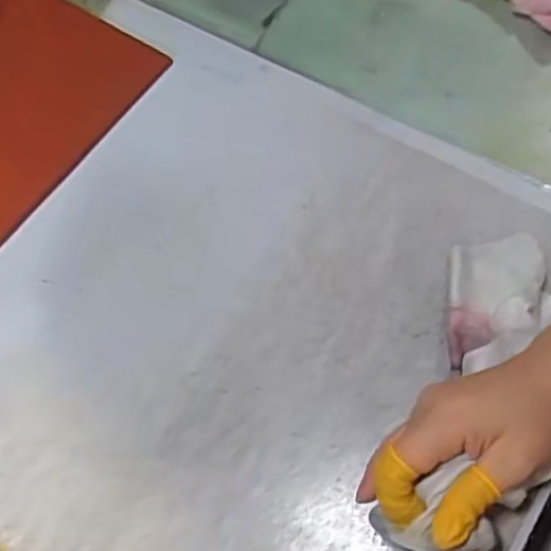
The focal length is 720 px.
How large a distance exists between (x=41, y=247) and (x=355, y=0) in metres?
0.28

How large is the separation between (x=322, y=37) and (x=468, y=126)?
0.416ft

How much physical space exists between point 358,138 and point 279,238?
88mm

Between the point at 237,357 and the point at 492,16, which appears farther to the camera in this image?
the point at 492,16

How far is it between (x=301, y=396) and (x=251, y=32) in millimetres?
286

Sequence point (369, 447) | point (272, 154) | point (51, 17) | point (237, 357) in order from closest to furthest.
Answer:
point (369, 447) < point (237, 357) < point (272, 154) < point (51, 17)

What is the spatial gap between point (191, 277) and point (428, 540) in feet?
0.73

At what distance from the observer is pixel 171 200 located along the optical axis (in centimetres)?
48.7

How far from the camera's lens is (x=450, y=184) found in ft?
1.50

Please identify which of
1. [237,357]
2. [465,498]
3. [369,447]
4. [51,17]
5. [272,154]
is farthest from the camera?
[51,17]

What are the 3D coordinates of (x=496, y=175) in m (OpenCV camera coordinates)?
(0.143, -0.065, 0.452)

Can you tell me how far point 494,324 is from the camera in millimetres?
397

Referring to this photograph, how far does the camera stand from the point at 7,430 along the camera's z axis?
43.9cm

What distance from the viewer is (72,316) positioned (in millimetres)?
463

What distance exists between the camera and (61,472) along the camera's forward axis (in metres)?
0.42

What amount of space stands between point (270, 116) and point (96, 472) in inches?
9.89

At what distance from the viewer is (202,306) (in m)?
0.45

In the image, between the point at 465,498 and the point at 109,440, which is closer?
the point at 465,498

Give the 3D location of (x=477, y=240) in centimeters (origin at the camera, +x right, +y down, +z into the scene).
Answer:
(12.5, -2.2, 43.3)

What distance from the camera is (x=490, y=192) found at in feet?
1.47

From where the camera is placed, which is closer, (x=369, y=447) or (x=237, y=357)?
(x=369, y=447)

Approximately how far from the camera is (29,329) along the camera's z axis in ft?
1.52

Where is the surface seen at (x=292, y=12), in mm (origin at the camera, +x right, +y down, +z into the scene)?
(14, -193, 538)
